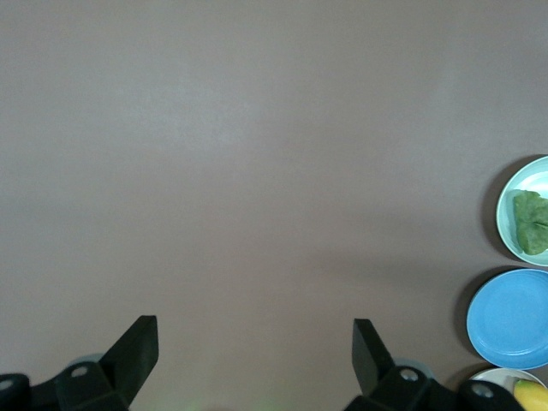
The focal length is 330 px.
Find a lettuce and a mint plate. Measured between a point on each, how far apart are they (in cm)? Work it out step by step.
Lettuce: pixel (533, 221), depth ≈ 57.9 cm
Mint plate: pixel (505, 236), depth ≈ 58.8 cm
Difference across the image ≈ 5.0 cm
Depth difference = 58.8 - 57.9 = 0.9 cm
Total distance = sqrt(difference across the image^2 + depth difference^2) = sqrt(5.0^2 + 0.9^2) = 5.1 cm
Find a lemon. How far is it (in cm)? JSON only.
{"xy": [533, 396], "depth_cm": 61.5}
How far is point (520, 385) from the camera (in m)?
0.628
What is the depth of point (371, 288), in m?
0.632
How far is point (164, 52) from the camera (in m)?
0.589
